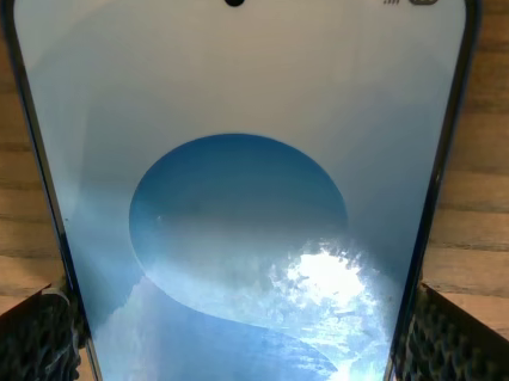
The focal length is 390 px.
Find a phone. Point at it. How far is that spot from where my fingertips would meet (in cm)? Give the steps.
Where the fingertips would meet: at (242, 304), depth ≈ 9.5 cm
Phone: at (240, 83), depth ≈ 6.7 cm
Ahead = object depth - fingertip depth = 6.7 - 9.5 = -2.8 cm
Right of the fingertips ≈ 0.0 cm
Down from the fingertips ≈ -4.8 cm
Total distance = √(ahead² + right² + down²) = √((-2.8)² + 0.0² + (-4.8)²) = 5.6 cm
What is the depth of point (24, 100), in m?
0.07
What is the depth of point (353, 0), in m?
0.06
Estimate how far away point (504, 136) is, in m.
0.08
